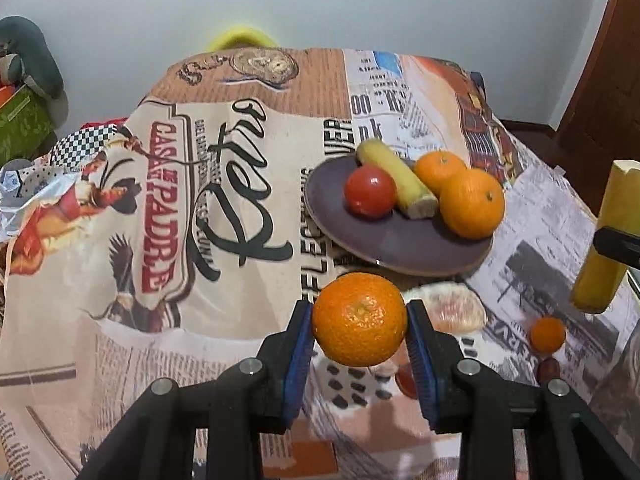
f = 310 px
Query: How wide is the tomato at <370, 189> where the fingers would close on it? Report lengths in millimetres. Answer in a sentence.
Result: To fit around the tomato at <370, 189>, the fingers should spread 48 mm.
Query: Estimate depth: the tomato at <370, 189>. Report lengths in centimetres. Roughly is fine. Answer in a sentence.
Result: Measured from the camera, the tomato at <370, 189> is 27 cm away.
